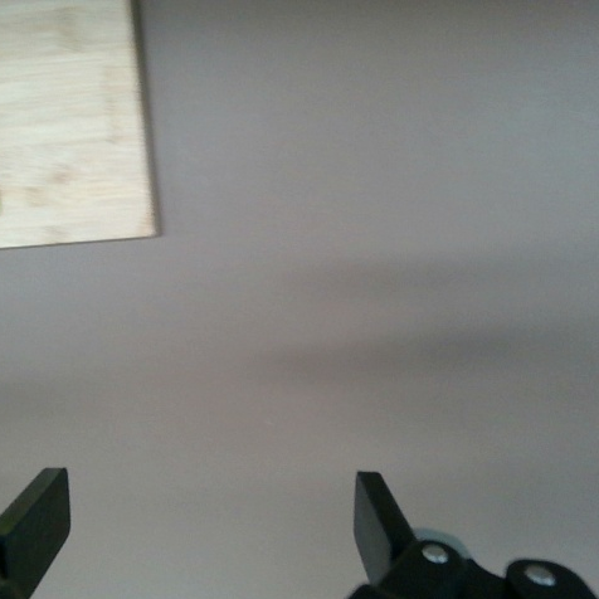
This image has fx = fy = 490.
The end effector points straight at the rectangular bamboo cutting board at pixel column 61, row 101 after shifting 15.8 centimeters to the left and 21.1 centimeters up.
Counting only the direction the gripper points, the rectangular bamboo cutting board is ahead of the jaw tips by 30.4 centimeters.
